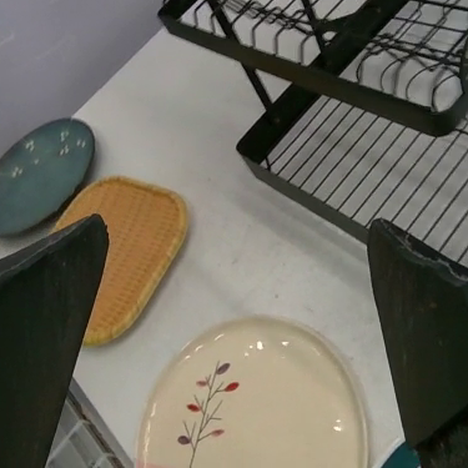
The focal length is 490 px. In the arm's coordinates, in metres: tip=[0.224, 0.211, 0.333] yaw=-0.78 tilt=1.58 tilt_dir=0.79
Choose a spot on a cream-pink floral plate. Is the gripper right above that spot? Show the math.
Cream-pink floral plate: at (257, 393)
Where the gripper would land: (396, 440)
Gap right in the picture ≈ -0.115 m
Gap up in the picture ≈ 0.045 m
Picture right, in the arm's axes = (cos(yaw), sin(yaw)) = (cos(-0.78), sin(-0.78)) = (0.711, -0.703)
Picture up, in the arm's axes = (-sin(yaw), cos(yaw)) = (0.703, 0.711)
Move = gap right × picture right + gap up × picture up = -0.115 × (0.711, -0.703) + 0.045 × (0.703, 0.711) = (-0.050, 0.113) m
Target = tip + move = (0.224, 0.211) + (-0.050, 0.113) = (0.174, 0.324) m
Distance to move = √((-0.050)² + 0.113²) = 0.124 m
Lined up (within 0.02 m)? 0.124 ≥ 0.02, so no
